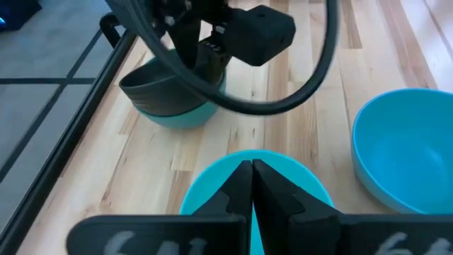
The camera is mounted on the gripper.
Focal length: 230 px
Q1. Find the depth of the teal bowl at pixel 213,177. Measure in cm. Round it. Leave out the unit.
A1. 26

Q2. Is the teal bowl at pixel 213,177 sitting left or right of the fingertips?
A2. left

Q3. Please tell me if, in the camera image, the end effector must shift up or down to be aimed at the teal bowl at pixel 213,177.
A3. down

